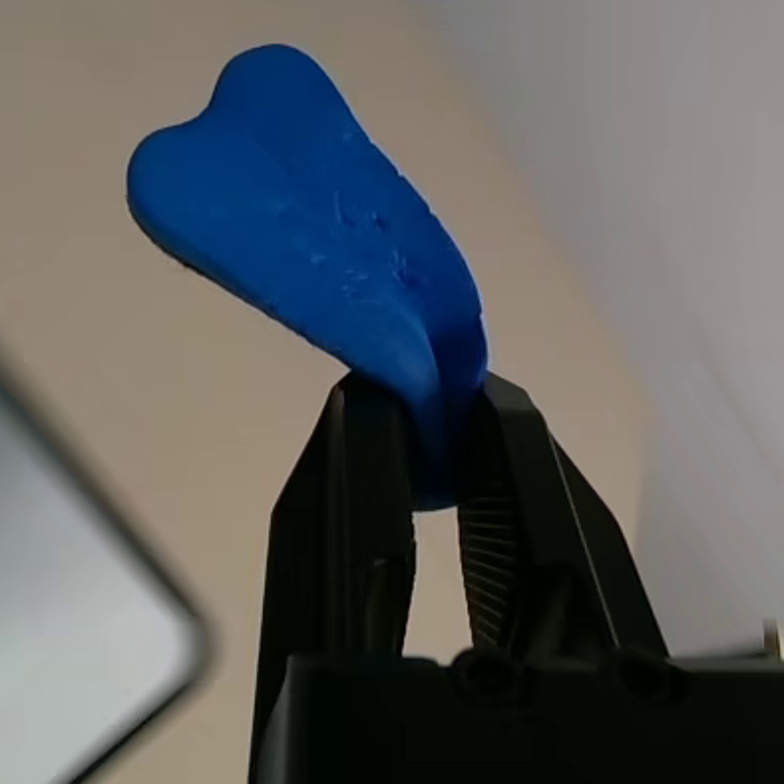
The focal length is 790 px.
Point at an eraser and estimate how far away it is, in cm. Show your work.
Pixel: (317, 241)
Edge pixels: (199, 116), (476, 393)
Size in pixels = √((476 - 199)² + (393 - 116)²) = 392 px
True size ≈ 5.9 cm
Distance from the camera = focal length × true size / size in pixels = 790 × 5.9 / 392 = 11.9 cm
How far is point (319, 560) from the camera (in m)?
0.084
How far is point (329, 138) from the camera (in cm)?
11.9
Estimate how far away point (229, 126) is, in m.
0.116
